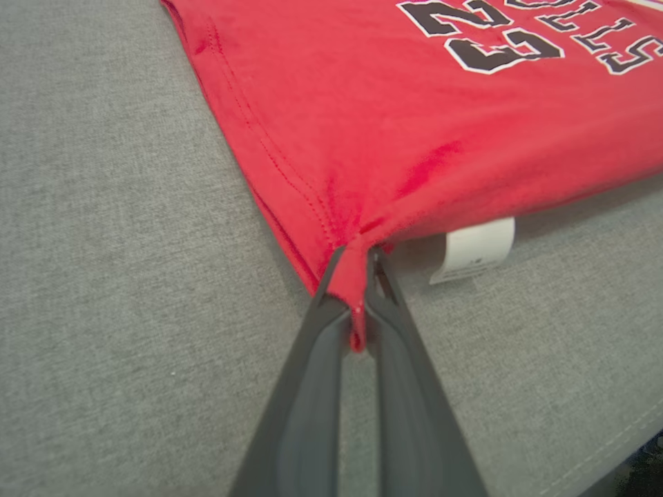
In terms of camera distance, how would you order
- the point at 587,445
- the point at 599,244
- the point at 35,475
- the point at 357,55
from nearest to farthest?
the point at 35,475, the point at 587,445, the point at 599,244, the point at 357,55

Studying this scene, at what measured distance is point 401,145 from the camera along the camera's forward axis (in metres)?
0.15

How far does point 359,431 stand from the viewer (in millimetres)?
116

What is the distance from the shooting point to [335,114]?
16.5 centimetres

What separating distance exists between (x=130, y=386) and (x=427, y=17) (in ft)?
0.86

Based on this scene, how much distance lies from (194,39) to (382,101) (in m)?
0.11

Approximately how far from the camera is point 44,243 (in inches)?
5.00

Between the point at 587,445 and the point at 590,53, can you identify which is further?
the point at 590,53

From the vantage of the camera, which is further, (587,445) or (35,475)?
(587,445)

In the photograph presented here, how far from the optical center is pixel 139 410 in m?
0.11

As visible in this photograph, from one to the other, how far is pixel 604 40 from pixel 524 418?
0.26m

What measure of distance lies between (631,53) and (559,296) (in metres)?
0.20

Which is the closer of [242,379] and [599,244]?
[242,379]

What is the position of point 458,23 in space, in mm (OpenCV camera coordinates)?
(86, -154, 218)

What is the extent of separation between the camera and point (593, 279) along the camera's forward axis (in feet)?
0.49

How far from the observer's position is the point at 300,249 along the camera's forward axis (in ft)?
0.41

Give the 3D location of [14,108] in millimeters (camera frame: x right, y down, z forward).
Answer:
(-147, -65, 154)

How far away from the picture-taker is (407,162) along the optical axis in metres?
0.14

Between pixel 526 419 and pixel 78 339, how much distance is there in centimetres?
16.4

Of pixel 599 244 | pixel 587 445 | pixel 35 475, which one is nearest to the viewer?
pixel 35 475

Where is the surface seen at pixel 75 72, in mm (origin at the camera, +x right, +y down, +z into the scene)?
(-129, -89, 167)

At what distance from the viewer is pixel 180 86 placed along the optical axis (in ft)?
0.55

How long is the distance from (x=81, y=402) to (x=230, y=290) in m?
0.06
